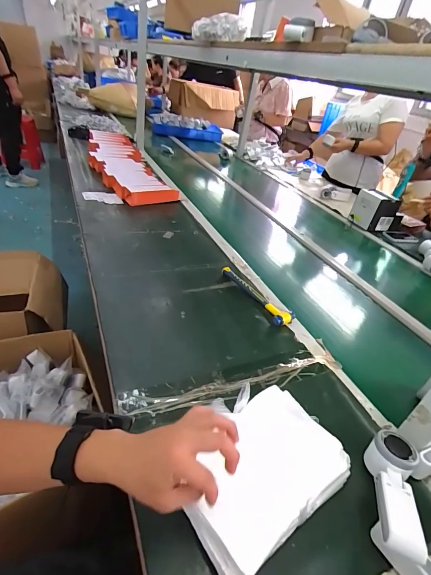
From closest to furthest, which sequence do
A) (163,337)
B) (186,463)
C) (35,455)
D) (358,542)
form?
(186,463)
(35,455)
(358,542)
(163,337)

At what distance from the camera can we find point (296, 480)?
42.0cm

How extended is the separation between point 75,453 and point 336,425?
0.405 metres

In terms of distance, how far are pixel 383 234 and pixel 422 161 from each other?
514mm

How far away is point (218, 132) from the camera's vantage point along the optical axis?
239.7 centimetres

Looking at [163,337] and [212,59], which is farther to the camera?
[212,59]

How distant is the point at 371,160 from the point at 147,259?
1556mm

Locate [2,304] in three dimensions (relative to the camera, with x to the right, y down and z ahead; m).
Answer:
(-0.844, 0.068, 1.254)

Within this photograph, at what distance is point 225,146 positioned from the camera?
2348 millimetres

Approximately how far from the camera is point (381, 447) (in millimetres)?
459

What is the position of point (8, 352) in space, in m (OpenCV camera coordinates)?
(-0.635, 0.197, 0.967)

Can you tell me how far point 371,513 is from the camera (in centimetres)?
43.3

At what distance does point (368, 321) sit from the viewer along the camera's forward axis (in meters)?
2.474

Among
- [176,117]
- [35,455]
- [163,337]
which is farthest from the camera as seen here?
[176,117]

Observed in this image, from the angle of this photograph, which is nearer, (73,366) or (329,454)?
(329,454)

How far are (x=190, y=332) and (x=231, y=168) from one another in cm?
178.0

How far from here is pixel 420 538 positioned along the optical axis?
1.160 ft

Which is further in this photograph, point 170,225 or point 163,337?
point 170,225

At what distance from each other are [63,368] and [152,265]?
0.468 m

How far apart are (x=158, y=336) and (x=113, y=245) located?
0.384m

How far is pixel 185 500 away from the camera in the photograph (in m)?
0.326

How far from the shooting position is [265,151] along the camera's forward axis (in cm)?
212.3

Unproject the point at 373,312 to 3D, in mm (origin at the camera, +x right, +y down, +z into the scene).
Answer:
(1239, 198, 2485)
